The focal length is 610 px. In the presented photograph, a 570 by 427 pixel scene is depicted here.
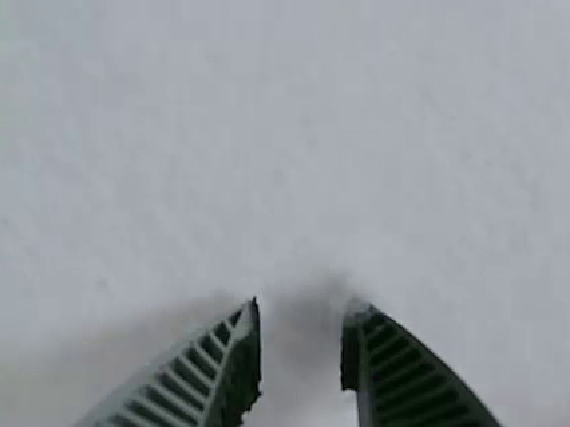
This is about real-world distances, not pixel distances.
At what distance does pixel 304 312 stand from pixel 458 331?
0.115 ft

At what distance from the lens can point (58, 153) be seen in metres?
0.135

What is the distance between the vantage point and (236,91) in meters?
0.130

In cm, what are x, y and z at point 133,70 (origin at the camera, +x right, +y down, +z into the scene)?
(-3.3, -3.1, 13.1)

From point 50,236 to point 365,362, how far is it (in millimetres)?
77

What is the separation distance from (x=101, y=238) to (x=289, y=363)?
0.171 feet

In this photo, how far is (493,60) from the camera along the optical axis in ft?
0.414

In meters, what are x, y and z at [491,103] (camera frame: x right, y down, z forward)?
(0.043, -0.023, 0.128)

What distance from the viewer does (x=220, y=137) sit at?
133 mm

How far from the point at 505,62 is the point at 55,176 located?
10.0 centimetres

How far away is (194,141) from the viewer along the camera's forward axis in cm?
13.3

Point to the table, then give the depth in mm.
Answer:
(270, 52), 128 mm

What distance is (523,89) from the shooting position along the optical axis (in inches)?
5.00

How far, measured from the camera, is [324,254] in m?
0.137

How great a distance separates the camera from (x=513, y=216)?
0.435 ft
